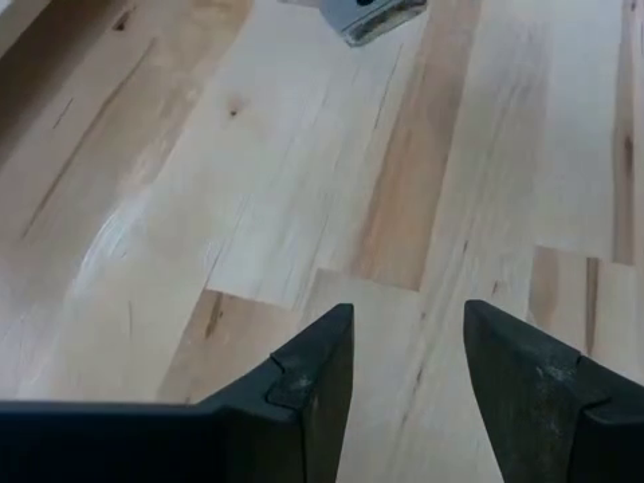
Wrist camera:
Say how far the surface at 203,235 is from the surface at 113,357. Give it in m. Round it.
Around 0.06 m, point to point.

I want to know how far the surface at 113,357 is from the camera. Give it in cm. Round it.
Looks like 18 cm.

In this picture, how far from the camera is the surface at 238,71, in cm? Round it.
Its depth is about 25 cm.

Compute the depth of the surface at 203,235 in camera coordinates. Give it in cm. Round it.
Depth: 20 cm.

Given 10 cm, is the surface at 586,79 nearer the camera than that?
no

